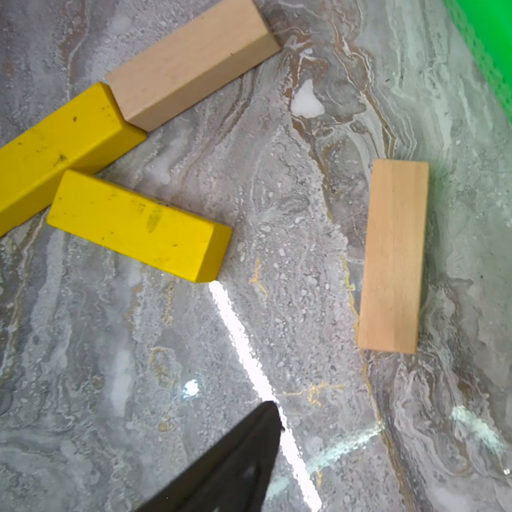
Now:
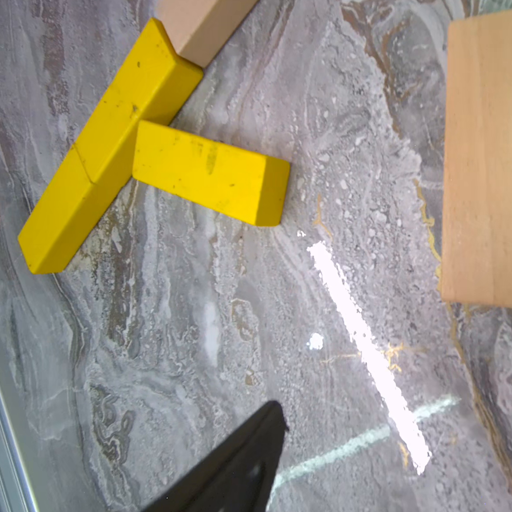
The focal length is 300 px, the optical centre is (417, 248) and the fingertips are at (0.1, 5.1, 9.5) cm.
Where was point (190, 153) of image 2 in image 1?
[129, 210]
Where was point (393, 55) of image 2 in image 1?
[331, 162]
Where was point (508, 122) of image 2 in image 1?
[408, 230]
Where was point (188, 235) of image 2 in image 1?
[104, 283]
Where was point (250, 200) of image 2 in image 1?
[193, 260]
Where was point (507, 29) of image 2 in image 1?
[410, 173]
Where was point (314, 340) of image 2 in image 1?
[241, 383]
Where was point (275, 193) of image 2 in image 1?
[216, 254]
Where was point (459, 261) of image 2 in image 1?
[372, 320]
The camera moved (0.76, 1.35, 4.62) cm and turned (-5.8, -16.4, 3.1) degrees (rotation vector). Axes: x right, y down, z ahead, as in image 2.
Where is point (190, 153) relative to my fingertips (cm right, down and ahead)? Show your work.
In image 1: (129, 210)
Lens distortion: small
Without the rotation = (129, 210) rotated by (5.8, 16.4, -3.1) degrees = (257, 200)
Parallax in x = 257 - 190 = 67 px
Pixels from centre = 257 - 417 = -160 px
Depth = (focal length × move right - pixels from centre × move ahead) / parallax = (300 × 0.76 - (-160) × 4.62) / 67 = (228 - (-739.2)) / 67 = 967.2 / 67 = 14.4 cm
Right of the camera ≈ -10.9 cm
Down from the camera ≈ -4.3 cm
Offset = (right, down, depth) - fingertips = (-10.9, -4.3, 14.4) - (0.1, 5.1, 9.5) = (-11.0, -9.4, 4.9) cm
If I closed now, would that point be between the fingertips? no
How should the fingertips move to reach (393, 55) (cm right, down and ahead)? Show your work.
In image 1: (331, 162)
Lens distortion: small
Without the rotation = (331, 162) rotated by (5.8, 16.4, -3.1) degrees = (413, 135)
Parallax in y = 135 - 55 = 80 px
Pixels from centre = 135 - 248 = -113 px
Depth = (focal length × move down - pixels from centre × move ahead) / parallax = (300 × 1.35 - (-113) × 4.62) / 80 = (405 - (-522.06)) / 80 = 927.06 / 80 = 11.6 cm
Right of the camera ≈ -0.9 cm
Down from the camera ≈ -7.0 cm
Offset = (right, down, depth) - fingertips = (-0.9, -7.0, 11.6) - (0.1, 5.1, 9.5) = (-1.0, -12.1, 2.1) cm
If I closed now, would that point be between the fingertips? no
